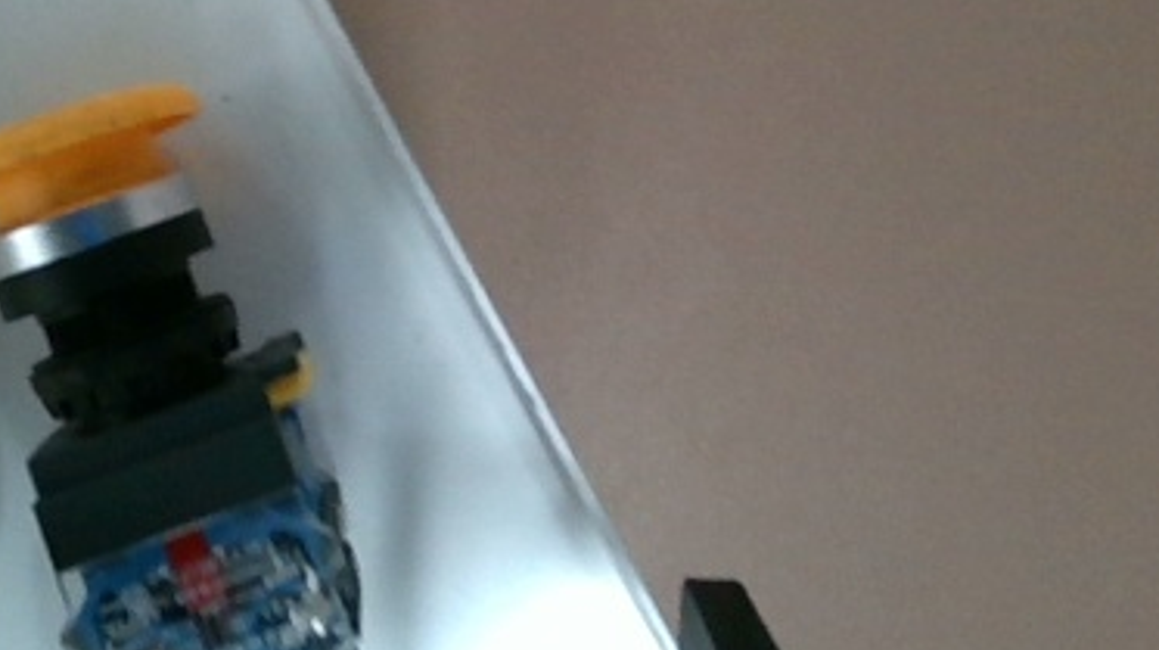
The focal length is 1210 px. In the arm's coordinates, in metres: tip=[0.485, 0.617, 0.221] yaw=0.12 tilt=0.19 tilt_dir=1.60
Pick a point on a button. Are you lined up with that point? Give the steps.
Button: pixel (135, 415)
Where the gripper would land: (338, 607)
Gap right in the picture ≈ -0.025 m
Gap up in the picture ≈ 0.028 m
Picture right, in the arm's axes = (cos(yaw), sin(yaw)) = (cos(0.12), sin(0.12)) = (0.993, 0.120)
Picture up, in the arm's axes = (-sin(yaw), cos(yaw)) = (-0.120, 0.993)
Move = gap right × picture right + gap up × picture up = -0.025 × (0.993, 0.120) + 0.028 × (-0.120, 0.993) = (-0.028, 0.025) m
Goal = tip + move = (0.485, 0.617) + (-0.028, 0.025) = (0.457, 0.642) m
Distance to move = √((-0.028)² + 0.025²) = 0.038 m
Lined up (within 0.02 m)? 0.038 ≥ 0.02, so no
